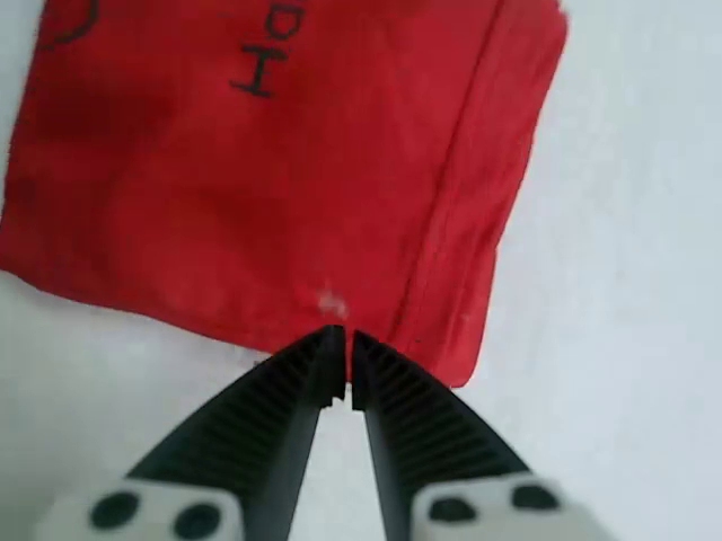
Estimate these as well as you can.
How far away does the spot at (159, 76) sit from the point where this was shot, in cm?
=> Roughly 17.7 centimetres
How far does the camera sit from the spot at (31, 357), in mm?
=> Roughly 198 millimetres
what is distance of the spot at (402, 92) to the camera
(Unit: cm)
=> Roughly 18.4 centimetres
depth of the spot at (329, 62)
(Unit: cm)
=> Roughly 18.2 centimetres
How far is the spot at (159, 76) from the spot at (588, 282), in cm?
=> Roughly 17.8 centimetres
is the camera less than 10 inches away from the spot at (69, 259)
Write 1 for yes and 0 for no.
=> 1
